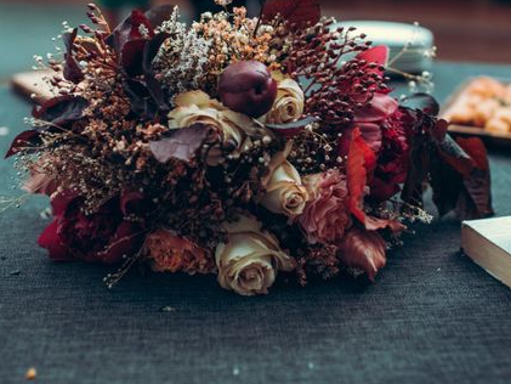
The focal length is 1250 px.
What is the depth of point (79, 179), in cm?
98.5
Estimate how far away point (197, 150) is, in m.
0.93
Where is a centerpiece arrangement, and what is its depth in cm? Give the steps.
Location: (237, 141)
Edge pixels: (33, 119), (484, 167)
Size in the image = √((484 − 33)² + (167 − 119)²) = 454 px
Real size ≈ 35.7 cm
Depth = focal length × real size / size in the image = 1250 × 35.7 / 454 = 98.3 cm
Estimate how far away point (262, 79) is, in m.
0.95
